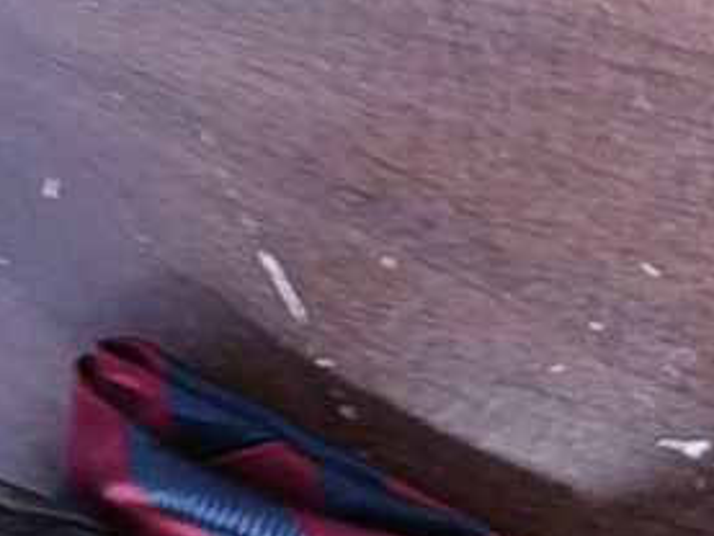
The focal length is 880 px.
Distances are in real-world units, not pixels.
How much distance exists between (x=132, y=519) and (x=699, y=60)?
10.0cm

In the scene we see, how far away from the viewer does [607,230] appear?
0.10 metres

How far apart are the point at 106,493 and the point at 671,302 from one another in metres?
0.09

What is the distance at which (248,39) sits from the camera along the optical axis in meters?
0.13

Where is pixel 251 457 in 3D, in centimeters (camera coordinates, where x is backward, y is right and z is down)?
(-11.8, -1.5, 2.6)

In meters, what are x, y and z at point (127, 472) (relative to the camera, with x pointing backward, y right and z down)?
(-0.124, -0.034, 0.030)

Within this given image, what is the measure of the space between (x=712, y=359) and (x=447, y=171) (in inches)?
1.64

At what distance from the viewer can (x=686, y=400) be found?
3.72 inches

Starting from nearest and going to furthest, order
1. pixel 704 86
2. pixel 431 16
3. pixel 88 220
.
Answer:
pixel 704 86
pixel 431 16
pixel 88 220

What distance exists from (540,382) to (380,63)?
0.160 feet

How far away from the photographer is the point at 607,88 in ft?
0.33

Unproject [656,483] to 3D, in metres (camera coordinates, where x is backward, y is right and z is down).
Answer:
(-0.096, 0.034, 0.026)

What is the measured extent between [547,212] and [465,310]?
0.054 ft

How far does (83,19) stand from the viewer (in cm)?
15.8

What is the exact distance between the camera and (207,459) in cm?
12.0

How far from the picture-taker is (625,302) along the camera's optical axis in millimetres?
99

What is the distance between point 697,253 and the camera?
3.70 inches

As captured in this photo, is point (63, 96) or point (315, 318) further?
point (63, 96)

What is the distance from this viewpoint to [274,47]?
0.13 meters

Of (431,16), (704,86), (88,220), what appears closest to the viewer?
(704,86)

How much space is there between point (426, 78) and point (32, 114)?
0.295 ft

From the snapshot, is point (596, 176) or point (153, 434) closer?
point (596, 176)

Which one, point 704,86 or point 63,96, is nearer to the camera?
point 704,86
